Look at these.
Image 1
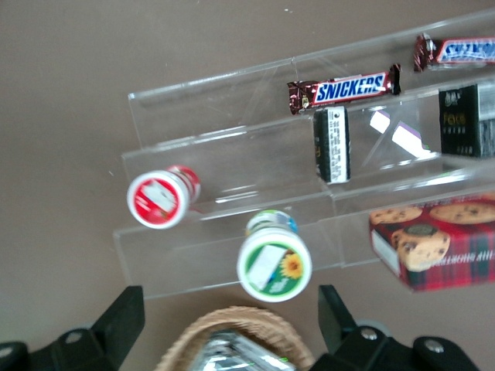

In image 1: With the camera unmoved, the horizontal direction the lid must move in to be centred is right.
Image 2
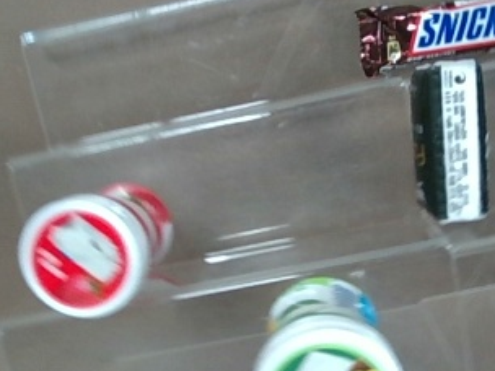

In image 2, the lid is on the left.
